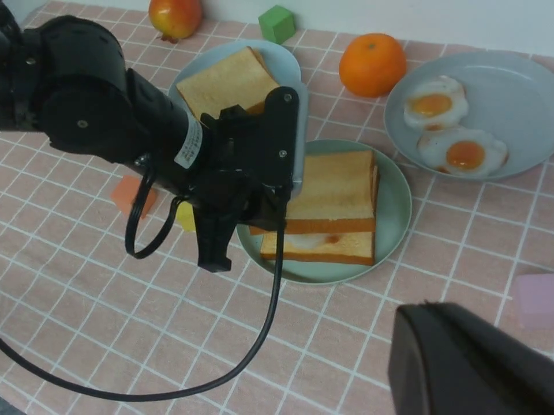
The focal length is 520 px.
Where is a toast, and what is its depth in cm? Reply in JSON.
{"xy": [236, 82], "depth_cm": 67.7}
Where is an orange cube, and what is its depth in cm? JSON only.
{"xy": [126, 191], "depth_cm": 63.7}
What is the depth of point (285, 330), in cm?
51.8
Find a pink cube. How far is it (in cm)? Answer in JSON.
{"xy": [541, 293], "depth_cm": 43.6}
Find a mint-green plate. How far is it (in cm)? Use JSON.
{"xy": [310, 272], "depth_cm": 54.2}
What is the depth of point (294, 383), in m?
0.488
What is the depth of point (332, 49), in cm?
72.5
